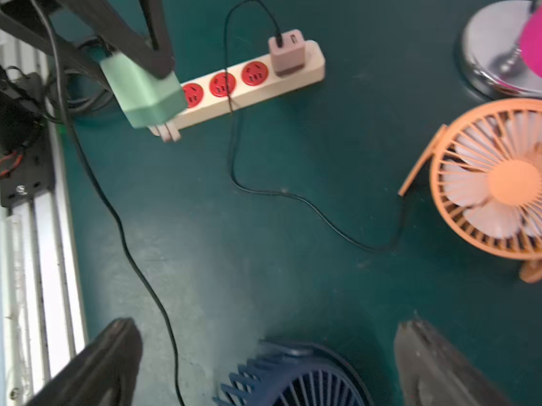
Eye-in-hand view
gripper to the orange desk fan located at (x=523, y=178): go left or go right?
Right.
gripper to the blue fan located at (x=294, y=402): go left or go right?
Right.
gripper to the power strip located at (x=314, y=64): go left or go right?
Right.
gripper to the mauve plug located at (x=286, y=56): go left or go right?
Right.
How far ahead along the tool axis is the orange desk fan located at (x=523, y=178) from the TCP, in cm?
~18.2 cm.
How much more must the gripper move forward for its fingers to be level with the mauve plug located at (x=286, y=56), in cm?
~34.2 cm.
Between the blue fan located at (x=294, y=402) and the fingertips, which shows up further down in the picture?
The blue fan located at (x=294, y=402).
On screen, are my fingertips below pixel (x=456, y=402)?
No.
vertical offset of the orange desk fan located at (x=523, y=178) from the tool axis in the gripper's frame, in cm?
Down 5.5 cm.
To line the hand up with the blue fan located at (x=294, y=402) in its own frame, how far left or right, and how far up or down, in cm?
Right 2.3 cm and down 17.1 cm.
